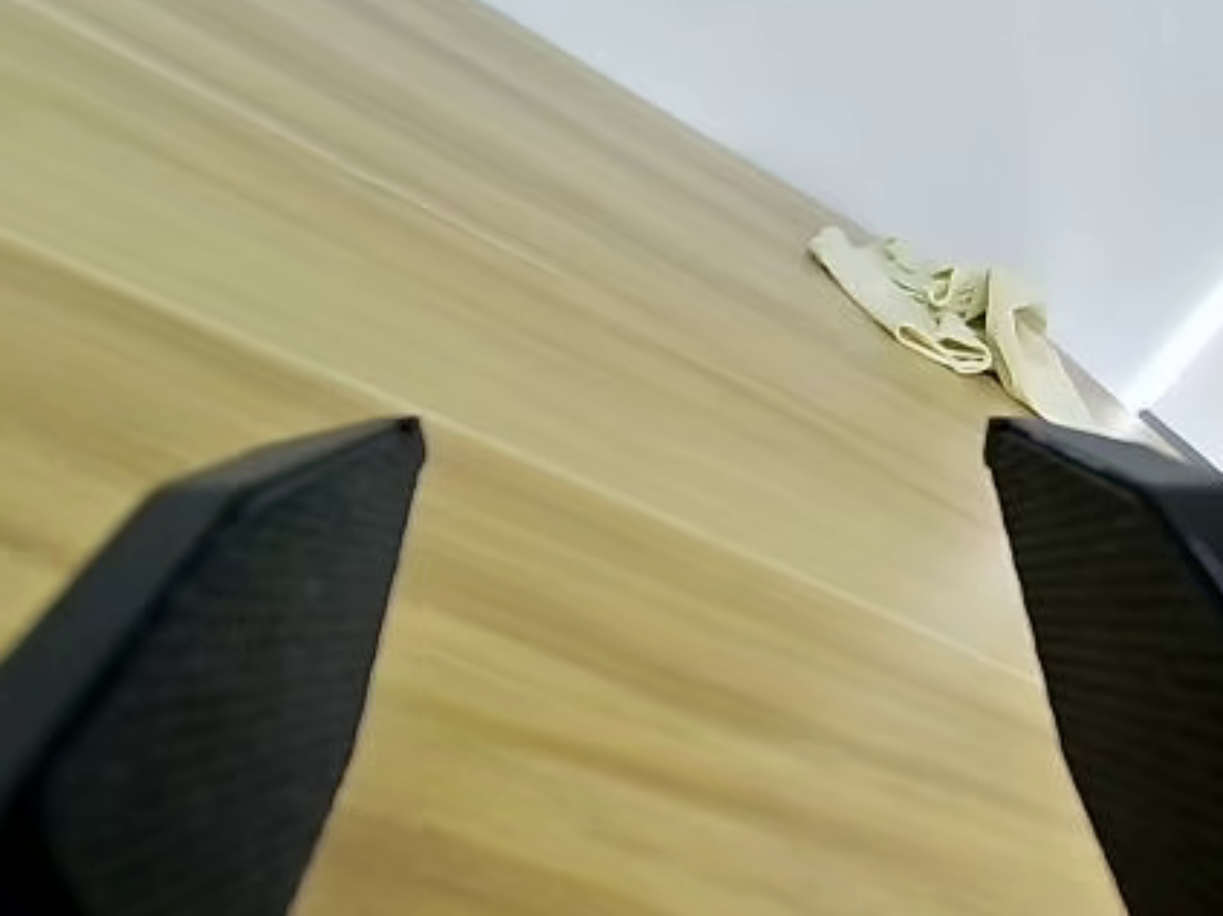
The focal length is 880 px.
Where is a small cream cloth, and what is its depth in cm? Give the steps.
Pixel: (970, 319)
Opposite edges: (817, 238), (1059, 362)
Size in the image = √((1059 − 817)² + (362 − 238)²) = 272 px
True size ≈ 18.6 cm
Distance = focal length × true size ÷ size in the image = 880 × 18.6 ÷ 272 = 60.2 cm
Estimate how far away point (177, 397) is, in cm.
16.4
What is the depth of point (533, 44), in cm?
58.5
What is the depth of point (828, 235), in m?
0.594
